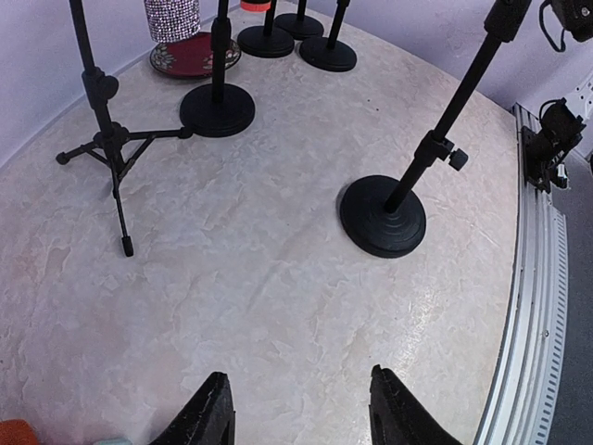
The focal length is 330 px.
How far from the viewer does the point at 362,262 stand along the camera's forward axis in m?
0.368

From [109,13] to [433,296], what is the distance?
2.061ft

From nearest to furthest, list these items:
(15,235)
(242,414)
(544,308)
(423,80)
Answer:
(242,414) < (15,235) < (544,308) < (423,80)

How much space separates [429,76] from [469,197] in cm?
33.7

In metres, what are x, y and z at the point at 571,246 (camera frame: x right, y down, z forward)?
(0.508, 0.043, 0.458)

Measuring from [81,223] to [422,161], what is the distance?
0.379m

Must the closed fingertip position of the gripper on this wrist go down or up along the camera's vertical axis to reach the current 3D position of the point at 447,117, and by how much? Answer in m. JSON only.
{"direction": "up", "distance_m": 0.143}

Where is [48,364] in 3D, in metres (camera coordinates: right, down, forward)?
(-0.250, 0.142, 0.241)

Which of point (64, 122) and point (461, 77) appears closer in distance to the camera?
point (64, 122)

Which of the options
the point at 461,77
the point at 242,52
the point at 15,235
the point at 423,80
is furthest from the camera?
the point at 461,77

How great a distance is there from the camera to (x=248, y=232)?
0.361m

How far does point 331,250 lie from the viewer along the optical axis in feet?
1.210

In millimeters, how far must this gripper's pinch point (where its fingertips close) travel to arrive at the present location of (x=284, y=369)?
218

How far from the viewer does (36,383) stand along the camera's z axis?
0.227 meters

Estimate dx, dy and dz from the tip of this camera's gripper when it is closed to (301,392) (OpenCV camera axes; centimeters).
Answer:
(0.3, 11.0, 19.0)

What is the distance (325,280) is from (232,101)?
0.934ft

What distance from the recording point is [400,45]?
0.747 meters

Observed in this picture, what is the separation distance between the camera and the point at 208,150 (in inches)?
16.19

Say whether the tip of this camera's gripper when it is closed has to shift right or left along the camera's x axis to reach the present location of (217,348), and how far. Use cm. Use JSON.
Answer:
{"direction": "left", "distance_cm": 7.8}

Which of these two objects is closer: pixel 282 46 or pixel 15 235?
pixel 15 235

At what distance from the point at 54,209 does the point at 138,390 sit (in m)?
0.239

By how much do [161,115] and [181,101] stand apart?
0.132ft

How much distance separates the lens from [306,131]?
461 millimetres

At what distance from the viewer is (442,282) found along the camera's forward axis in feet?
1.227

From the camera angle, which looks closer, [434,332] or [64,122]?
[434,332]

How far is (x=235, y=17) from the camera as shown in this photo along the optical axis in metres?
0.627

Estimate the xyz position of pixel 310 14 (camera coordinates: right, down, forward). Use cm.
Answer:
(3.3, -51.6, 69.7)
